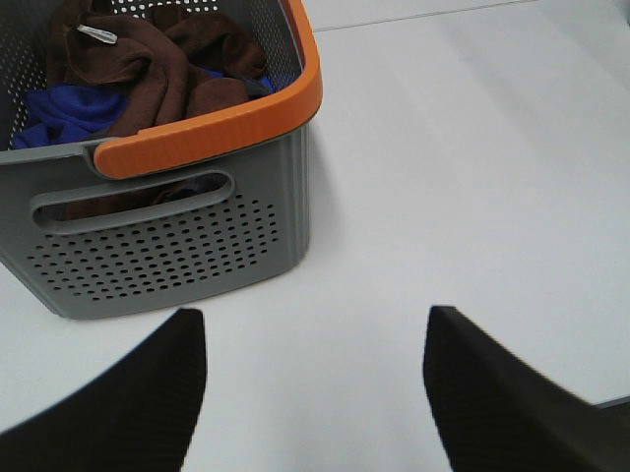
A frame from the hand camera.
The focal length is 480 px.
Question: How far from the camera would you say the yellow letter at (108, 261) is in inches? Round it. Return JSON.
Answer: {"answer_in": null}

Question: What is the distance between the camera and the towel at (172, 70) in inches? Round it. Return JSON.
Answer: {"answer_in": 18}

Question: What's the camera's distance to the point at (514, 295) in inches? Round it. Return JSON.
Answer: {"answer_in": 16}

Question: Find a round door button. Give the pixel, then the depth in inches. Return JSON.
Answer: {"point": null, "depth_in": null}

